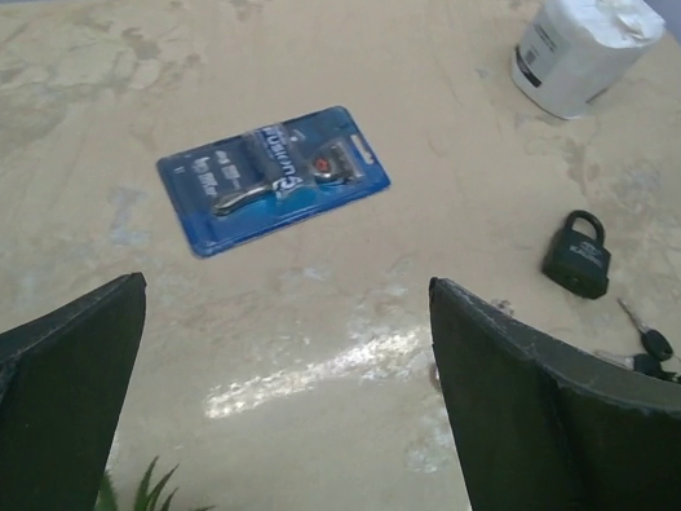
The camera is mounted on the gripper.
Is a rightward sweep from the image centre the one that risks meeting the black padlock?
Yes.
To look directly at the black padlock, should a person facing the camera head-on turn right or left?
Left.
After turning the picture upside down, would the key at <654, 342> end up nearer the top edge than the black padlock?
Yes.
